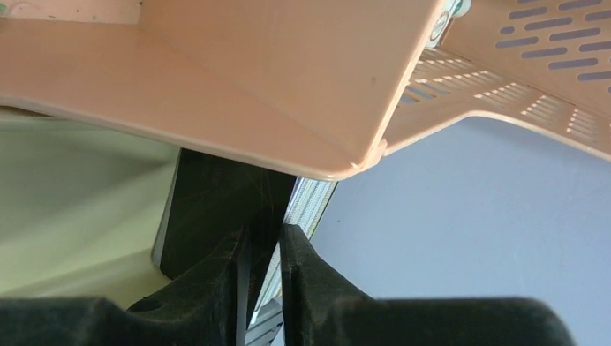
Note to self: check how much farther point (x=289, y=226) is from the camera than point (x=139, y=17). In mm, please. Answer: 22 millimeters
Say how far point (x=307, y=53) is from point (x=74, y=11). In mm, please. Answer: 67 millimeters
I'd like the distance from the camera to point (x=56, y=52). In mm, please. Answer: 82 millimeters
